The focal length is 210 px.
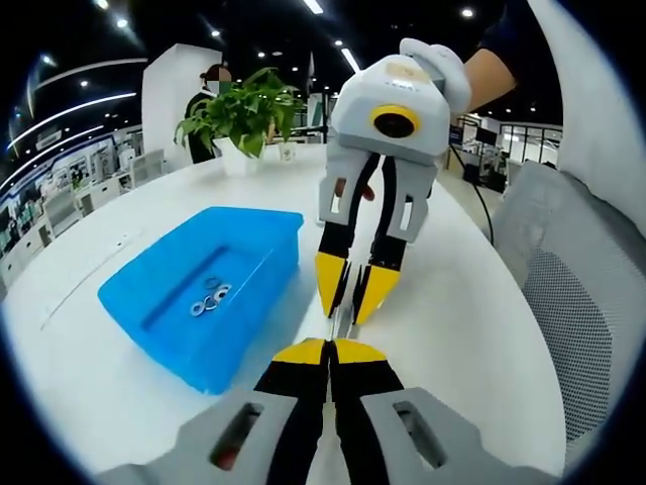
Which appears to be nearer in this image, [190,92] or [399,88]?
[399,88]

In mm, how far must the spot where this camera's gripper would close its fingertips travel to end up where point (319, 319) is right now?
42

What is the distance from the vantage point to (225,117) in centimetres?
45.8

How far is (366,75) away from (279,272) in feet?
0.50

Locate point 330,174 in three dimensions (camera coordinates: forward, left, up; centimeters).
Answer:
(14.9, -0.2, 5.0)

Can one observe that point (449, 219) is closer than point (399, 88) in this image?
No

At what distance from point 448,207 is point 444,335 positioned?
0.33 metres

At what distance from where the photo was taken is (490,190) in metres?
4.03

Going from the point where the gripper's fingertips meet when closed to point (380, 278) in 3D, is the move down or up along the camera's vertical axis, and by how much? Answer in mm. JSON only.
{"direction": "up", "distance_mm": 35}

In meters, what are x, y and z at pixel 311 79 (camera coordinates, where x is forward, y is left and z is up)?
(1.528, 0.149, 1.502)

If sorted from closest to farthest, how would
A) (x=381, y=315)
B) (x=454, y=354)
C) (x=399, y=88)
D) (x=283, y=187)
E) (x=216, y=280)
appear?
1. (x=399, y=88)
2. (x=454, y=354)
3. (x=381, y=315)
4. (x=216, y=280)
5. (x=283, y=187)

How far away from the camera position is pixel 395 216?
0.14m

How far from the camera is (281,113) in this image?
510mm

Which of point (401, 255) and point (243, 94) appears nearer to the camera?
point (401, 255)

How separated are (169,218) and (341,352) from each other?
0.40 m

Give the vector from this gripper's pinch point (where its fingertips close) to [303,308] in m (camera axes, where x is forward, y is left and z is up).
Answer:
(0.050, 0.023, 0.006)

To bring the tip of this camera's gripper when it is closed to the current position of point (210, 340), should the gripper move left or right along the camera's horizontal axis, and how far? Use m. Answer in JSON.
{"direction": "left", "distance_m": 0.061}

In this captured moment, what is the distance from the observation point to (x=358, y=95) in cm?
8.8

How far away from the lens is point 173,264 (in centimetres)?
16.7

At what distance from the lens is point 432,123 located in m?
0.09

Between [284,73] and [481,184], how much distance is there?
5.45 m

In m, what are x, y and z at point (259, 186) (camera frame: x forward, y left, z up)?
(0.478, 0.161, 0.135)

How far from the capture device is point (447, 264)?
0.713ft

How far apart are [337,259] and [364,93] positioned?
10.4 centimetres

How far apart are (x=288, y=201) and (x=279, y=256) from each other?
0.783ft

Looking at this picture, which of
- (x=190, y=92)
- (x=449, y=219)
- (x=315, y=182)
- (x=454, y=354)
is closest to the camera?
(x=454, y=354)

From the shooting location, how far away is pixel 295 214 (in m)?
0.19
